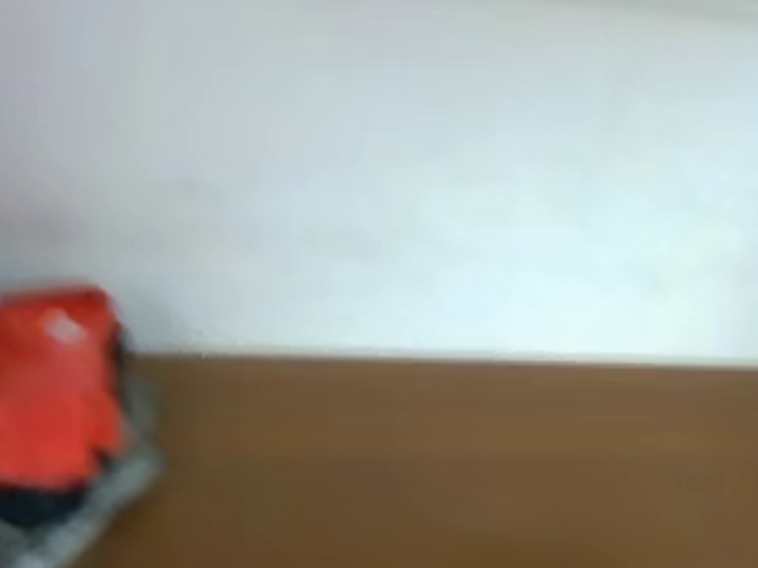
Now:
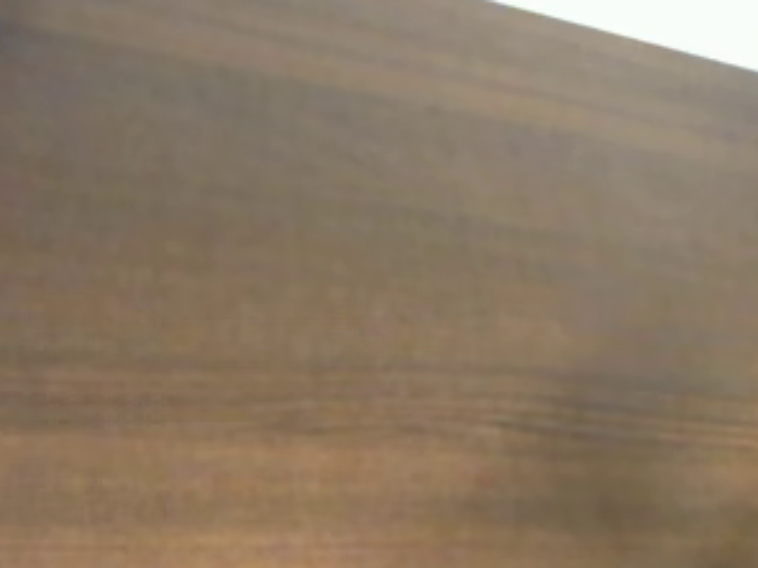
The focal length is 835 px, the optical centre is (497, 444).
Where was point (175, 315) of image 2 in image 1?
out of view
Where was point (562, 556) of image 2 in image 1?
out of view
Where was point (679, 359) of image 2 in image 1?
out of view
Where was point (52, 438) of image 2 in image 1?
out of view
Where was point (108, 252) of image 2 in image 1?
out of view
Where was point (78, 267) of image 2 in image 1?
out of view
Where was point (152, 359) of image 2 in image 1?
out of view
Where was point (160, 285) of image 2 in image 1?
out of view
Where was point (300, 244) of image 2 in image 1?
out of view
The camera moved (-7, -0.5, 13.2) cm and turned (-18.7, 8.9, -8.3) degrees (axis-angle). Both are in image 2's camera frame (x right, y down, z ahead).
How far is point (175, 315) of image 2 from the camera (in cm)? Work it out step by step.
In image 1: out of view, so can't triangulate
Estimated depth ≈ 43.2 cm
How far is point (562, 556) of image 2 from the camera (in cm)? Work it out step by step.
In image 1: out of view, so can't triangulate
Estimated depth ≈ 44.9 cm
